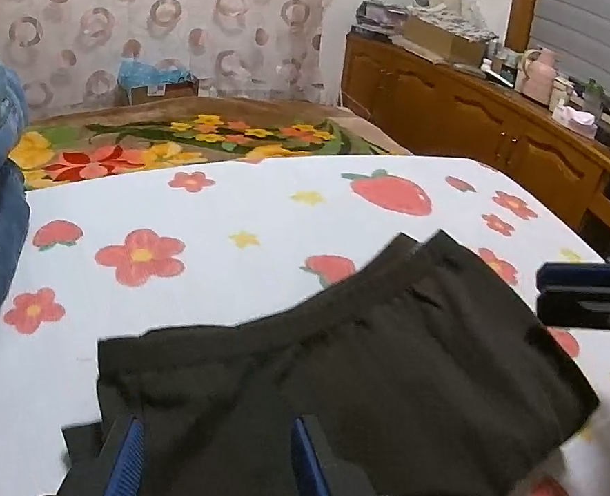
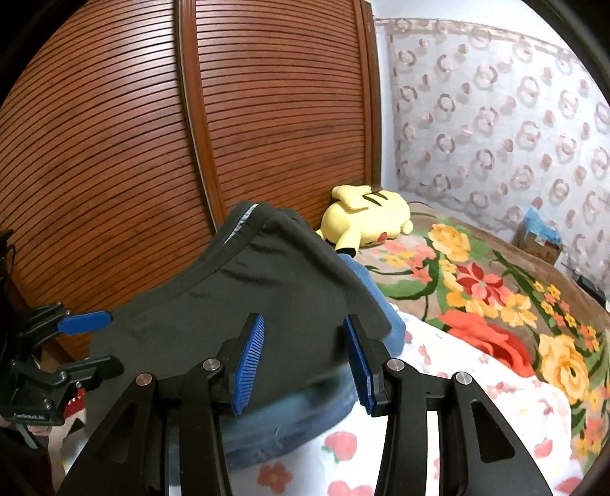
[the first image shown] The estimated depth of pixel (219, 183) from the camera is 32.3 cm.
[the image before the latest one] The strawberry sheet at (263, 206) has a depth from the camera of 30.4 cm.
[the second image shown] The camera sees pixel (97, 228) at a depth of 43.2 cm.
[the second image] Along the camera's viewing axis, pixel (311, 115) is 68.3 cm out.
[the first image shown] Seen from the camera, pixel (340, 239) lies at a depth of 28.7 cm.
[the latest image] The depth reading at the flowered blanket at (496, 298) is 55.8 cm.
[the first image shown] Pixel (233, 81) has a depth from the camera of 189.3 cm.
